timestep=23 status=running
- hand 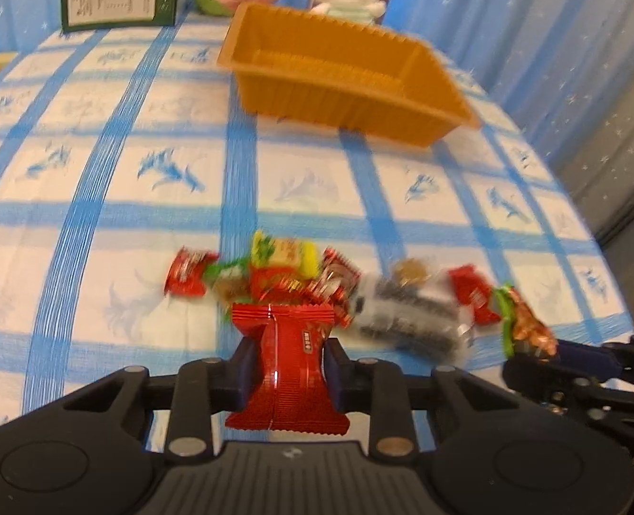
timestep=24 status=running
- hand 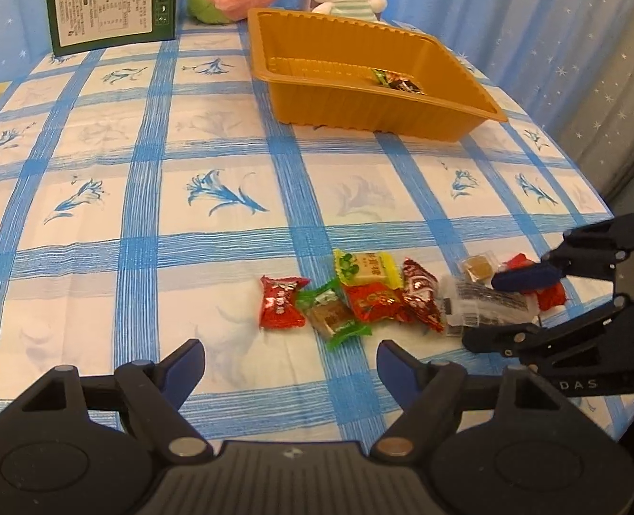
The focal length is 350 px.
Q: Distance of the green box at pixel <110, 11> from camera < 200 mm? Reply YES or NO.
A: NO
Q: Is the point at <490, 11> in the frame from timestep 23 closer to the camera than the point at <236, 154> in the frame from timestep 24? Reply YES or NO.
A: NO
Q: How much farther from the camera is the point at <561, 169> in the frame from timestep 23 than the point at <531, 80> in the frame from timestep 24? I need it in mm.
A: 188
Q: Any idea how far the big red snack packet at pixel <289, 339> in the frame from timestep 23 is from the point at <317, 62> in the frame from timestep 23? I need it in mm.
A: 425
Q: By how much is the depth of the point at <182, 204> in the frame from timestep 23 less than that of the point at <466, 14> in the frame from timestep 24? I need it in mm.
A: 437
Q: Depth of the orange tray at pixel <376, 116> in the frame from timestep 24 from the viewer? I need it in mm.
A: 332
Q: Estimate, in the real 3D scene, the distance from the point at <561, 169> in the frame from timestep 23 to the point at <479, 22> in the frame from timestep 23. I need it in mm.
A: 641
